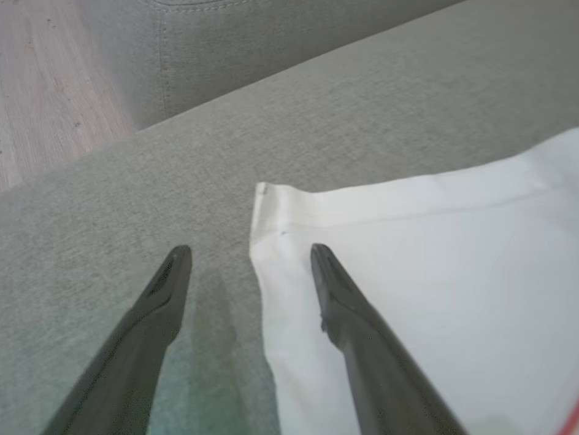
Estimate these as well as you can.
What's the z-distance of the point at (x=86, y=211) from the camera in cm?

12.7 cm

What's the z-distance of the point at (x=24, y=64) from the camera in cm?

60.1 cm

What's the z-distance of the point at (x=173, y=395) from the camera in cm?

9.4 cm

What's the z-distance of the point at (x=153, y=11) from the camera in cm?

24.4 cm

What's the z-distance of the point at (x=471, y=90) from the camera in cm?

17.3 cm

What's the z-distance of the point at (x=60, y=143) from the camera in cm?

53.9 cm

Let me check the distance from the point at (x=24, y=64) to the point at (x=60, y=143). Use cm.

25.7 cm

What distance separates the point at (x=497, y=160) from the camera in cm?

14.8 cm

